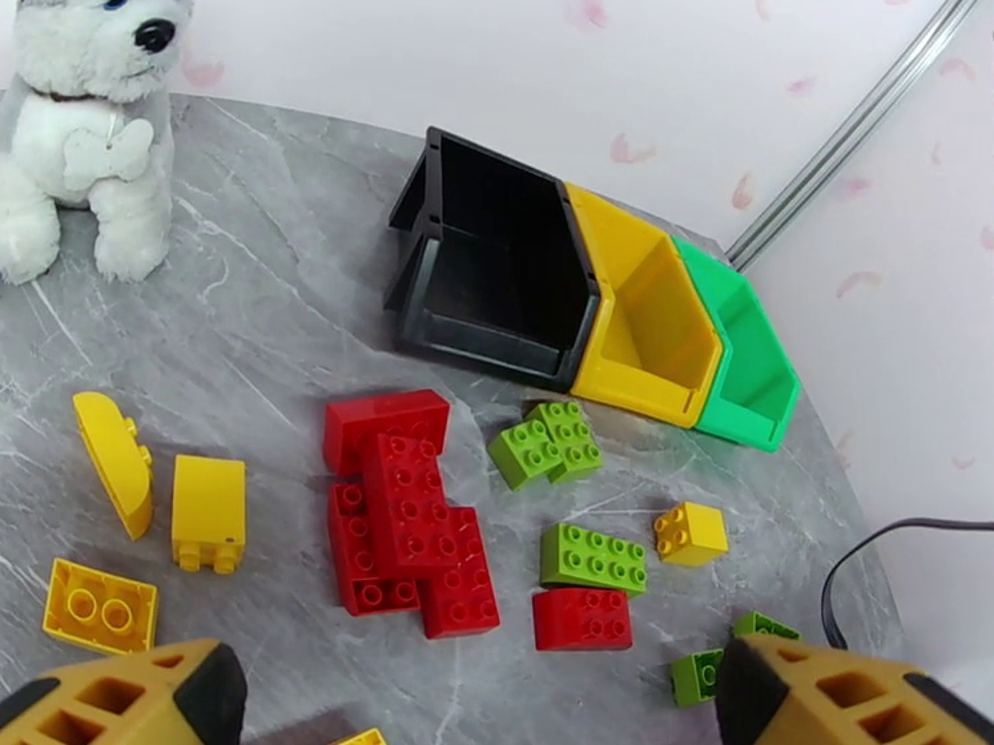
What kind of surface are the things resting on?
They are resting on a grey surface with a marble-like pattern.

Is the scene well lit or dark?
The scene is well lit, though the image is slightly soft.

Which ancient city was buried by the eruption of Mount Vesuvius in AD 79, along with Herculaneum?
The Roman city of Pompeii was buried by that eruption.

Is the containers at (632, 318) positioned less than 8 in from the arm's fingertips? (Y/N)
N

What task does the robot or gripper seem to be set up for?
Sorting toy bricks into bins

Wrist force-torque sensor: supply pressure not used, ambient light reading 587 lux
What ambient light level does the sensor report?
The sensor reports an ambient light level of 587 lux.

